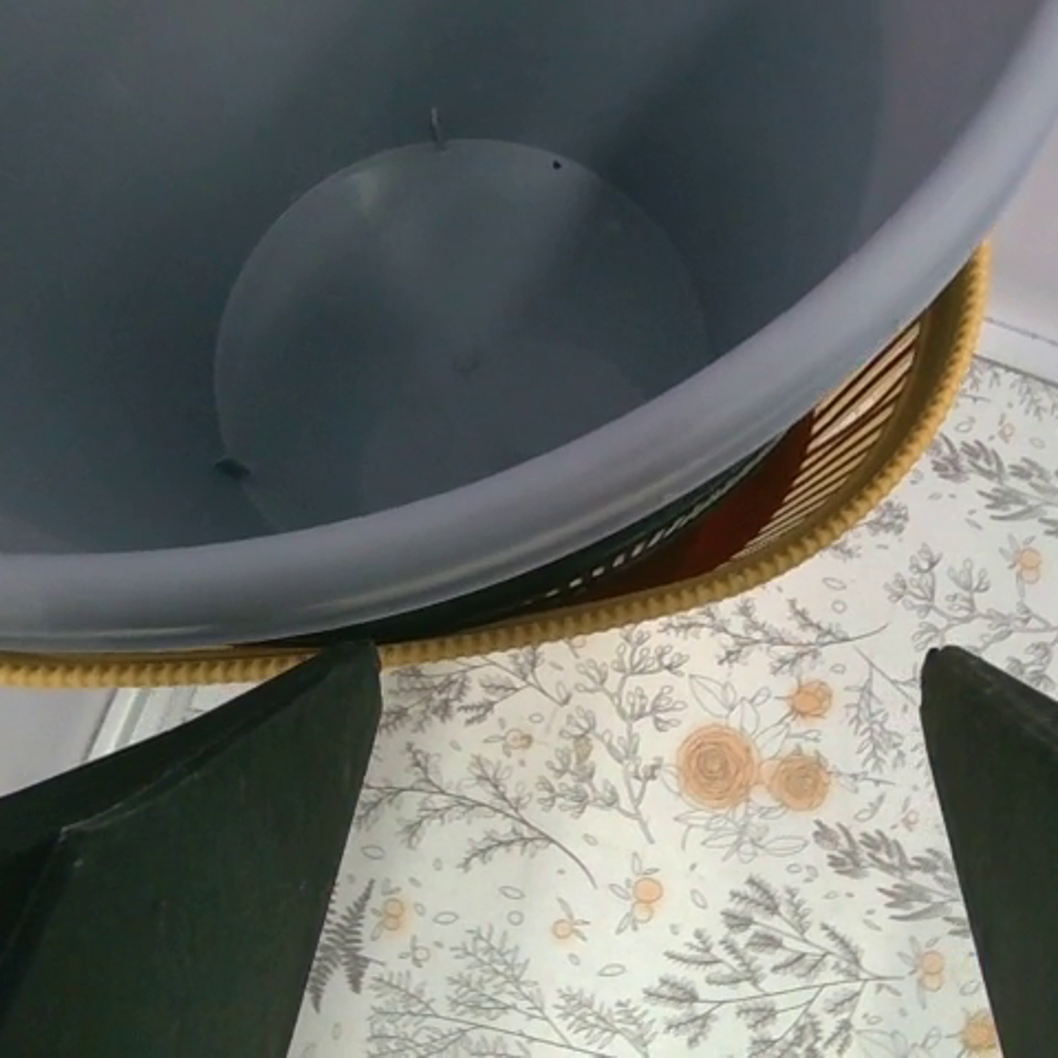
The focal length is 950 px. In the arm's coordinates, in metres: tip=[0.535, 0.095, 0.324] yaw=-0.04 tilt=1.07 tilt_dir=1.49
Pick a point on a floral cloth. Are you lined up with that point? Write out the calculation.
Floral cloth: pixel (644, 880)
Spot straight below the gripper: (612, 707)
Gap right in the picture ≈ 0.016 m
Gap up in the picture ≈ -0.080 m
Picture right, in the arm's axes = (cos(yaw), sin(yaw)) = (cos(-0.04), sin(-0.04)) = (0.999, -0.040)
Picture up, in the arm's axes = (-sin(yaw), cos(yaw)) = (0.040, 0.999)
Move = gap right × picture right + gap up × picture up = 0.016 × (0.999, -0.040) + (-0.080) × (0.040, 0.999) = (0.013, -0.081) m
New position = tip + move = (0.535, 0.095) + (0.013, -0.081) = (0.548, 0.014) m
Distance to move = √(0.013² + (-0.081)²) = 0.082 m
Lined up (within 0.02 m)? 0.082 ≥ 0.02, so no
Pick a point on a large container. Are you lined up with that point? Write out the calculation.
Large container: pixel (261, 307)
Spot straight below the gripper: (612, 707)
Gap right in the picture ≈ -0.140 m
Gap up in the picture ≈ 0.148 m
Picture right, in the arm's axes = (cos(yaw), sin(yaw)) = (cos(-0.04), sin(-0.04)) = (0.999, -0.040)
Picture up, in the arm's axes = (-sin(yaw), cos(yaw)) = (0.040, 0.999)
Move = gap right × picture right + gap up × picture up = -0.140 × (0.999, -0.040) + 0.148 × (0.040, 0.999) = (-0.134, 0.153) m
New position = tip + move = (0.535, 0.095) + (-0.134, 0.153) = (0.401, 0.248) m
Distance to move = √((-0.134)² + 0.153²) = 0.203 m
Lined up (within 0.02 m)? 0.203 ≥ 0.02, so no
